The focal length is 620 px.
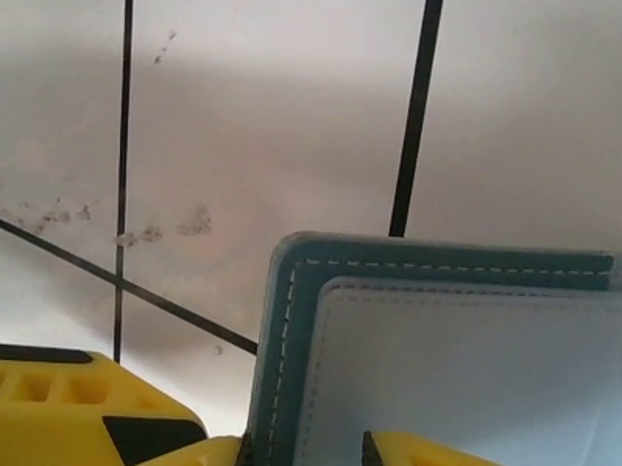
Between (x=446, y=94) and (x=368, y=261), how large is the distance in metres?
0.05

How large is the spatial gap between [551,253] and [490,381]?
0.91 inches

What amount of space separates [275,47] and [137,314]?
10.1 centimetres

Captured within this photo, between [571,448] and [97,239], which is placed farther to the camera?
[97,239]

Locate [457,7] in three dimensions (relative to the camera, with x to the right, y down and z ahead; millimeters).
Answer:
(29, -45, 124)

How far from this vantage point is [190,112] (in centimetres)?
17.4

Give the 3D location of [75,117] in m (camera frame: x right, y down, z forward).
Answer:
(-0.080, -0.039, 0.208)

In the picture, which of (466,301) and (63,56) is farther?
(63,56)

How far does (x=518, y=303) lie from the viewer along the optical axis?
99 millimetres

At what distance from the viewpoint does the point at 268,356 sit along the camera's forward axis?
0.295ft

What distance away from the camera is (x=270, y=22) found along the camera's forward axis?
0.499 ft

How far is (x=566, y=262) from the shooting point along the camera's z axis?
0.10m

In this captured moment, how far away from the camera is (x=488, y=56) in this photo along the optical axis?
12.1 cm

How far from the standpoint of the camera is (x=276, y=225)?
0.16 m

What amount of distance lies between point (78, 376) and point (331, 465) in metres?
0.07

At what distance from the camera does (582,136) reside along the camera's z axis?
114mm

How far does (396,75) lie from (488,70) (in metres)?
0.02

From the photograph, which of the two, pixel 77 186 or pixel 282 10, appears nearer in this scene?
pixel 282 10

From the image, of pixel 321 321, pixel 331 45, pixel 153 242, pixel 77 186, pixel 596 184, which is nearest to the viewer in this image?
pixel 321 321

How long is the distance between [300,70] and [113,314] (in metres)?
0.11

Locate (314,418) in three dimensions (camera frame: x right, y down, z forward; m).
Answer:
(0.000, 0.029, 0.095)

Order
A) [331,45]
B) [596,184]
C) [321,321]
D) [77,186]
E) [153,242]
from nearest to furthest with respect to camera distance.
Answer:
[321,321], [596,184], [331,45], [153,242], [77,186]

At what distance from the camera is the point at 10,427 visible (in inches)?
5.16
